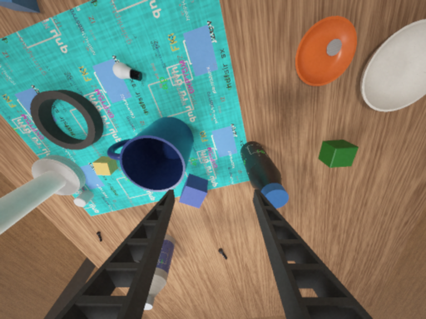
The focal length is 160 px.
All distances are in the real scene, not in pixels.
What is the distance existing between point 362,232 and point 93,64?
2.322ft

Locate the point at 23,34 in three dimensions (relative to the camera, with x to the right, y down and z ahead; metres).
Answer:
(-0.275, -0.181, 0.228)

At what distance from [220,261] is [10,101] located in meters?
0.595

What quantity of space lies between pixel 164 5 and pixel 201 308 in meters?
0.909

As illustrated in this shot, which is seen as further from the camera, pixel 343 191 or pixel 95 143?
pixel 343 191

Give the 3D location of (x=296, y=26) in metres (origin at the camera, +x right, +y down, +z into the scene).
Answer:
(0.118, -0.189, 0.225)

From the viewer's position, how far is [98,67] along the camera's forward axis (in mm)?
247

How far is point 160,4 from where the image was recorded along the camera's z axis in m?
0.213

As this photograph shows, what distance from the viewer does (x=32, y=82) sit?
25.7 centimetres

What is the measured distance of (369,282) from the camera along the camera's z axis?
0.543 metres

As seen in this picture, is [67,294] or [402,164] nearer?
[402,164]

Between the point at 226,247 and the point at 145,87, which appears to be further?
the point at 226,247

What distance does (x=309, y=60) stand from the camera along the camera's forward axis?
24.0cm

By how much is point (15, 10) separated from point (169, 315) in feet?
3.207

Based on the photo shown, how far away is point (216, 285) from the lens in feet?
1.817

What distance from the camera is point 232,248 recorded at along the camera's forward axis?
0.457 m

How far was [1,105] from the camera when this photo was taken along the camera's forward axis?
0.898ft
